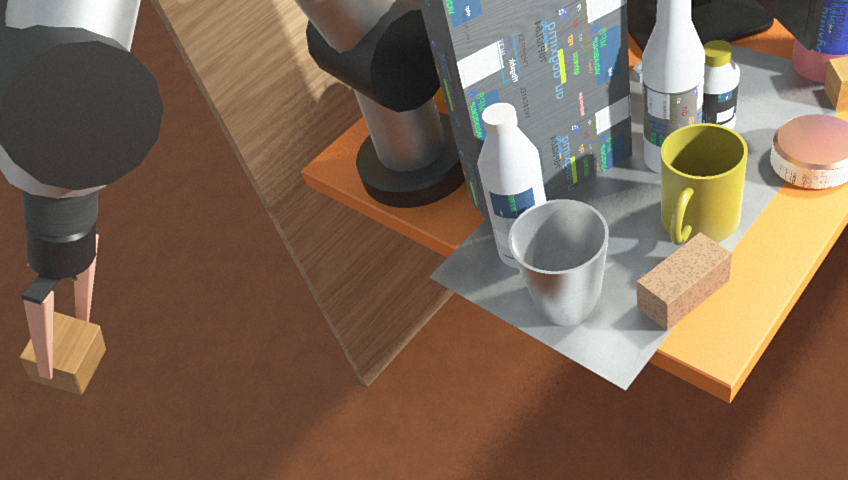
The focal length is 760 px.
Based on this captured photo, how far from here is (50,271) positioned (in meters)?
0.643

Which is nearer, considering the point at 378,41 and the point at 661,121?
the point at 378,41

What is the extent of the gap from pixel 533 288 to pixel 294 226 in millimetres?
597

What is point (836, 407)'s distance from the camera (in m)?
1.306

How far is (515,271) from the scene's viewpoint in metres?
0.807

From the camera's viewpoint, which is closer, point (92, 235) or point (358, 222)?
point (92, 235)

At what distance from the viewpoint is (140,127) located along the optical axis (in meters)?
0.555

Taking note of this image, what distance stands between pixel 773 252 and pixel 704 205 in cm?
8.9

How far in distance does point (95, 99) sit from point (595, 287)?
1.479ft

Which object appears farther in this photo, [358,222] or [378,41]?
[358,222]

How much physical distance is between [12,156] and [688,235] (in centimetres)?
59.5

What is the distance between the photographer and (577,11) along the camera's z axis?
0.713 meters

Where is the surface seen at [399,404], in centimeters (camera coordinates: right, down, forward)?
(-4.8, 32.5, 150.6)

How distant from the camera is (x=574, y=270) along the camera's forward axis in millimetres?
666

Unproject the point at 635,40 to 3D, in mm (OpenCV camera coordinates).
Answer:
(281, -265, 1013)

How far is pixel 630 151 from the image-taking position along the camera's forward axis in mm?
874

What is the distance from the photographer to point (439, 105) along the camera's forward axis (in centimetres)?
102.6
